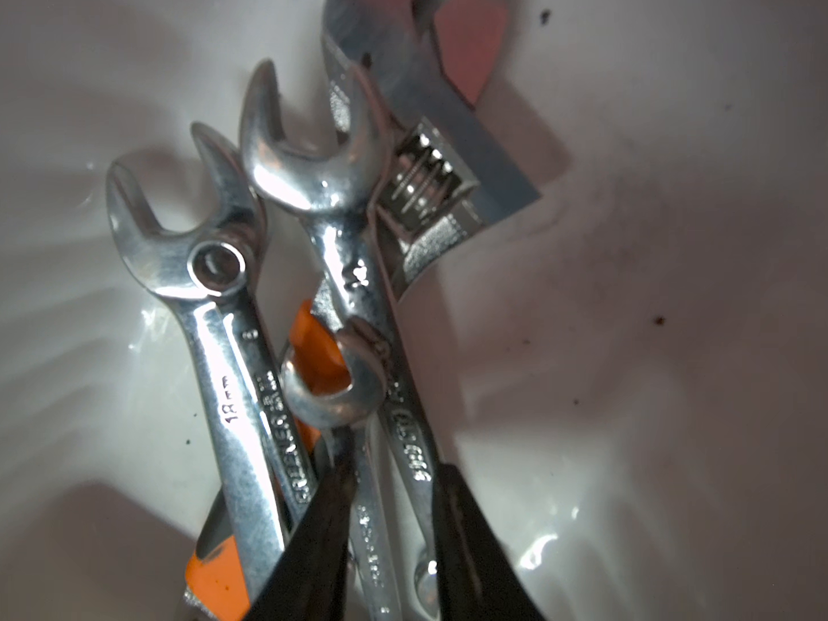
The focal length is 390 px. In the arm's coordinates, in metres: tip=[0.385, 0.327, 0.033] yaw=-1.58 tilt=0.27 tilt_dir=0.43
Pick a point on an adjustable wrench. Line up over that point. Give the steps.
Adjustable wrench: at (415, 82)
Where the gripper would land: (391, 475)
Gap right in the picture ≈ 0.004 m
Gap up in the picture ≈ 0.088 m
Picture right, in the arm's axes = (cos(yaw), sin(yaw)) = (cos(-1.58), sin(-1.58)) = (-0.009, -1.000)
Picture up, in the arm's axes = (-sin(yaw), cos(yaw)) = (1.000, -0.009)
Move = gap right × picture right + gap up × picture up = 0.004 × (-0.009, -1.000) + 0.088 × (1.000, -0.009) = (0.088, -0.005) m
New position = tip + move = (0.385, 0.327) + (0.088, -0.005) = (0.473, 0.322) m
Length of the move = √(0.088² + (-0.005)²) = 0.088 m
Lined up before the move (within 0.02 m)? 0.088 ≥ 0.02, so no
